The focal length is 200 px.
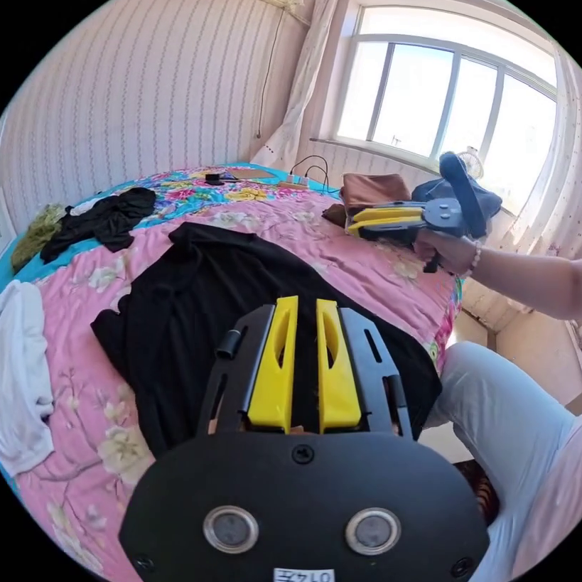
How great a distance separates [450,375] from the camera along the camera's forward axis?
15.31 inches

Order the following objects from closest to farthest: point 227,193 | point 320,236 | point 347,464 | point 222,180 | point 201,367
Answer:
point 347,464
point 201,367
point 320,236
point 227,193
point 222,180

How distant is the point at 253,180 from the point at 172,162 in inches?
39.84

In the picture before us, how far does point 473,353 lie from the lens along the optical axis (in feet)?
1.229

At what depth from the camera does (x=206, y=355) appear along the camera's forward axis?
337 mm

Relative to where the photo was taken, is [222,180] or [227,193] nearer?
[227,193]

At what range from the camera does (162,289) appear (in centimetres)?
43.3

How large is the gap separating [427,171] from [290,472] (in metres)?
2.347

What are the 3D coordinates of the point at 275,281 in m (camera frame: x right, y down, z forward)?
(-0.038, -0.022, 0.487)

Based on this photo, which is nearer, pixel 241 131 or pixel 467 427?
pixel 467 427

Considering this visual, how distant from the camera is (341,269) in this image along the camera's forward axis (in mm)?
606

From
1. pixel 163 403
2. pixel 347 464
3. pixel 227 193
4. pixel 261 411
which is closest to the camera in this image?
pixel 347 464

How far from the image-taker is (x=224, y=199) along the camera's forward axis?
1.029 meters

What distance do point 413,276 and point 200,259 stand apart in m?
0.698

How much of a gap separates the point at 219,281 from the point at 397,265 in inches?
23.87

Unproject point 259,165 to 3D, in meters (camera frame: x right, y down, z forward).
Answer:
(-0.378, -1.407, 2.003)

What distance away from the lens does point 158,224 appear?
731mm

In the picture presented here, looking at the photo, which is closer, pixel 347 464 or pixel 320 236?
pixel 347 464

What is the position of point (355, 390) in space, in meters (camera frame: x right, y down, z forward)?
(0.024, 0.038, 0.067)

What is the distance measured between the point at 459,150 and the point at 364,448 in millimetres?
2536

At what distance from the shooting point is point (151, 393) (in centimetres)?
25.4

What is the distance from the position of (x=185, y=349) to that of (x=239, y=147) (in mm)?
2370

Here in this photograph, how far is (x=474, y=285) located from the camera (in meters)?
1.405
